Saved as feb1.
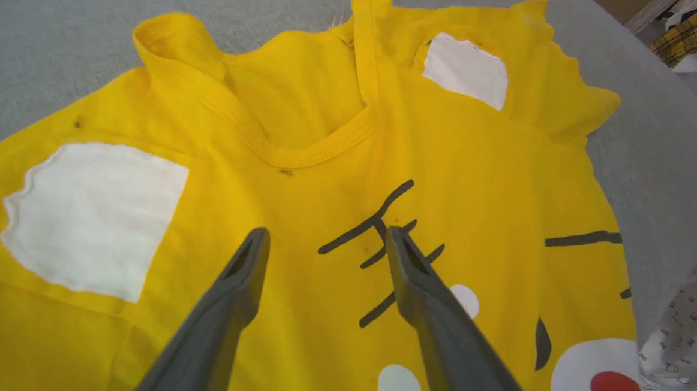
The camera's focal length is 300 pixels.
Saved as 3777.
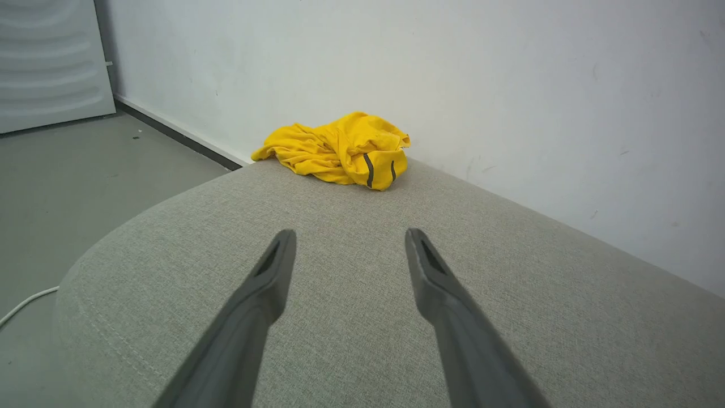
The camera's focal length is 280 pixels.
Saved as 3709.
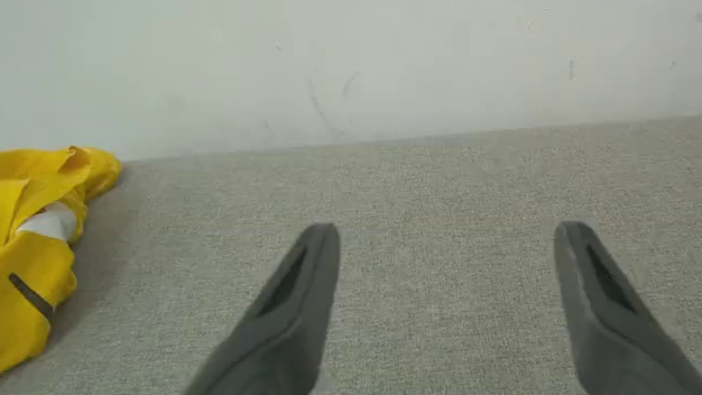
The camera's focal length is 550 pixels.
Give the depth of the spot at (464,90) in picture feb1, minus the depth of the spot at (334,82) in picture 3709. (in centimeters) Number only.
-34.5

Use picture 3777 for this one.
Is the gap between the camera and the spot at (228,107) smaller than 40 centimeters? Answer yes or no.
no

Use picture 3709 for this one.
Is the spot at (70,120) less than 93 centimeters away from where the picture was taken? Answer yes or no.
yes

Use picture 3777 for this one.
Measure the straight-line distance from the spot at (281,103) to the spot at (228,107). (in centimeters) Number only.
25.6

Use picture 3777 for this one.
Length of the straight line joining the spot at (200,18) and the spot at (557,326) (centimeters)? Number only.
114.5

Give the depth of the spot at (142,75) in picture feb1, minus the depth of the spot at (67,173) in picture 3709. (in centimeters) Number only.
-21.7

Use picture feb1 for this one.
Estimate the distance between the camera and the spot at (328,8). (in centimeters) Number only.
25.0

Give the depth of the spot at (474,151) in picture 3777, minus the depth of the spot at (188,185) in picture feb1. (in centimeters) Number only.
47.3

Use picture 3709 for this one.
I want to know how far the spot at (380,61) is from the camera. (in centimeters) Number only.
54.8

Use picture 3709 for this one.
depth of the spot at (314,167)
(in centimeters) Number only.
42.6

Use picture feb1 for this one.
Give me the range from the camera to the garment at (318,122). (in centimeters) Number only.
18.3

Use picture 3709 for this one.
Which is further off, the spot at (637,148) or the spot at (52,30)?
spot at (52,30)

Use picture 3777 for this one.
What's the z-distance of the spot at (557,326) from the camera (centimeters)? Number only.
24.2

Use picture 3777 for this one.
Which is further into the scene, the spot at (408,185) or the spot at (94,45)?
spot at (94,45)

